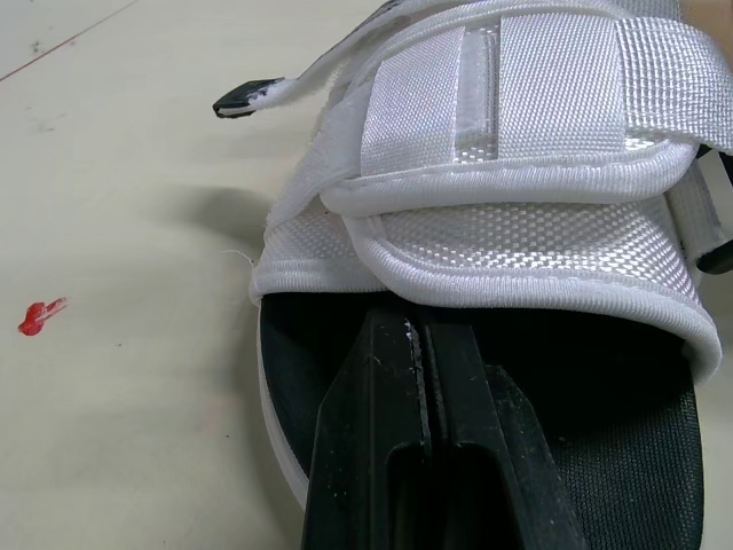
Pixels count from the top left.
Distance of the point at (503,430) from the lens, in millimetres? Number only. 61
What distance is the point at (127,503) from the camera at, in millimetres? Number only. 92
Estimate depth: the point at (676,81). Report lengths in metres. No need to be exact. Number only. 0.08
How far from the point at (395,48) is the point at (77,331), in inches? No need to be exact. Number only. 4
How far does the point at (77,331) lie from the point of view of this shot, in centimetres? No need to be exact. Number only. 12
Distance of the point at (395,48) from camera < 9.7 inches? Yep.
